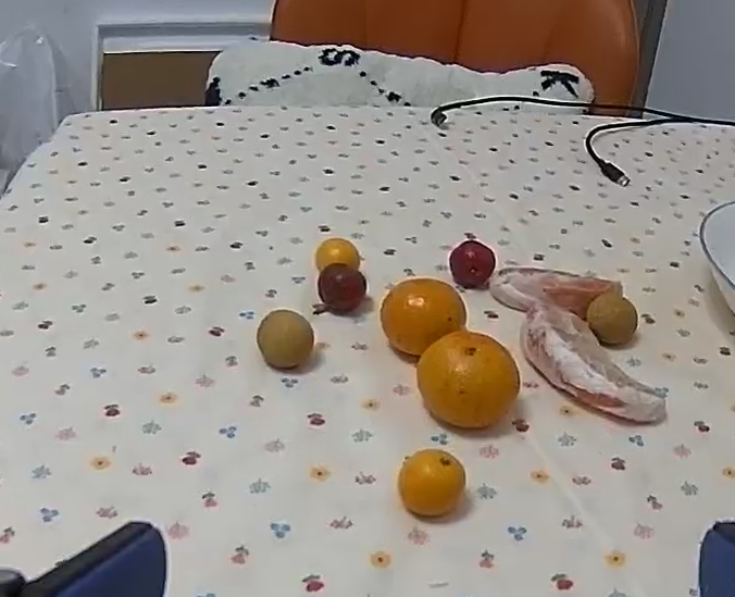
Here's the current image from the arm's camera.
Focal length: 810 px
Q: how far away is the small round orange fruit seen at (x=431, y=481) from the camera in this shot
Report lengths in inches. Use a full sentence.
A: Relative to the camera, the small round orange fruit seen at (x=431, y=481) sits at a depth of 11.5 in.
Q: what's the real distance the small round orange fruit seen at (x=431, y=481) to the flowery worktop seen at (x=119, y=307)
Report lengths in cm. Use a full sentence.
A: The actual distance between the small round orange fruit seen at (x=431, y=481) and the flowery worktop seen at (x=119, y=307) is close to 19.9 cm.
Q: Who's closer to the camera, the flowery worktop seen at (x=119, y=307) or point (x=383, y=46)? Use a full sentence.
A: Comparing the flowery worktop seen at (x=119, y=307) and point (x=383, y=46), the smaller distance from the camera belongs to the flowery worktop seen at (x=119, y=307).
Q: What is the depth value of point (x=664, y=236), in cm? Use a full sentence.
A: From the viewpoint of this photo, point (x=664, y=236) is 52.0 cm away.
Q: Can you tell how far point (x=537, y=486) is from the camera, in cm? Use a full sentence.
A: Seen from the camera, point (x=537, y=486) lies at a depth of 31.7 cm.
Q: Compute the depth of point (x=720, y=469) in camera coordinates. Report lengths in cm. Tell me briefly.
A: From the lens, point (x=720, y=469) is about 32.8 cm away.
